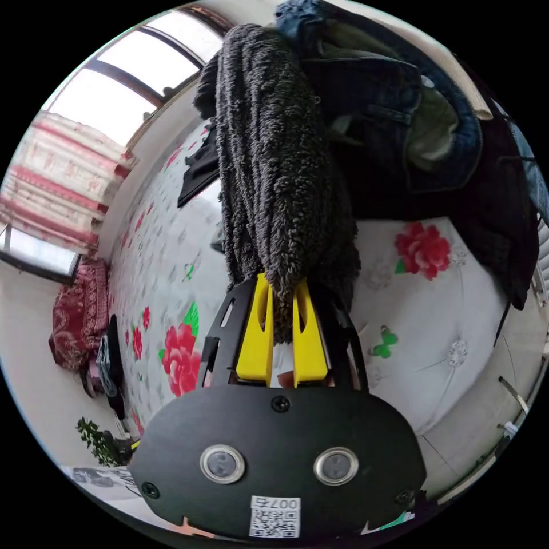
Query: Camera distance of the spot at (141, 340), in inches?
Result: 16.8
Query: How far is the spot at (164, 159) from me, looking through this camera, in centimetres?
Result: 93.2
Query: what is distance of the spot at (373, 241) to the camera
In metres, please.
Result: 0.181
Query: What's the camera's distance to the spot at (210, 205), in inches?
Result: 14.2
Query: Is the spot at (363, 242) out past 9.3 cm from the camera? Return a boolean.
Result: True
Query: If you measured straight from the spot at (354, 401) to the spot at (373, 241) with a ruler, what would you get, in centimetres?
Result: 19.2
